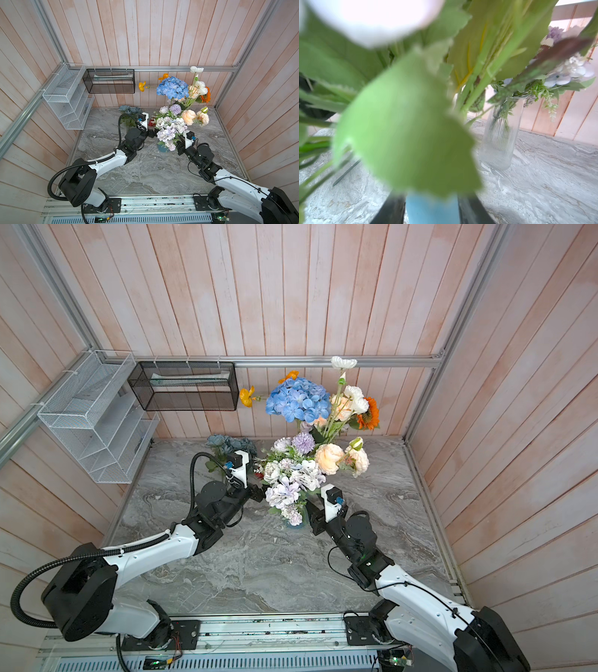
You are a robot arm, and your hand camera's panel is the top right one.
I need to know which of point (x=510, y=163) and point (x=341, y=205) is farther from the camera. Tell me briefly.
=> That's point (x=510, y=163).
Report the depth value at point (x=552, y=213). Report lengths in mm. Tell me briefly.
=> Roughly 291mm from the viewpoint.
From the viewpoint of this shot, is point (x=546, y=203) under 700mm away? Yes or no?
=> yes
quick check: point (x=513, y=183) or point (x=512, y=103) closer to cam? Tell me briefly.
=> Going with point (x=512, y=103).
